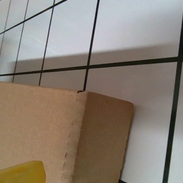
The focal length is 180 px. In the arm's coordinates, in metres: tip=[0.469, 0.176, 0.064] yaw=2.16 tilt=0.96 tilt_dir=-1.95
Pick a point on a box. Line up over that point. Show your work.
Box: at (23, 127)
Spot straight below the gripper: (159, 164)
Offset right in the image ≈ -0.103 m
Offset up in the image ≈ 0.031 m
Image right, in the arm's axes = (cos(yaw), sin(yaw)) = (cos(2.16), sin(2.16)) = (-0.556, 0.831)
Image up, in the arm's axes = (-sin(yaw), cos(yaw)) = (-0.831, -0.556)
Move = offset right × image right + offset up × image up = -0.103 × (-0.556, 0.831) + 0.031 × (-0.831, -0.556) = (0.032, -0.103) m
Goal = tip + move = (0.469, 0.176) + (0.032, -0.103) = (0.501, 0.073) m
Length of the move = √(0.032² + (-0.103)²) = 0.108 m
Lined up to begin with (within 0.02 m)? 0.108 ≥ 0.02, so no
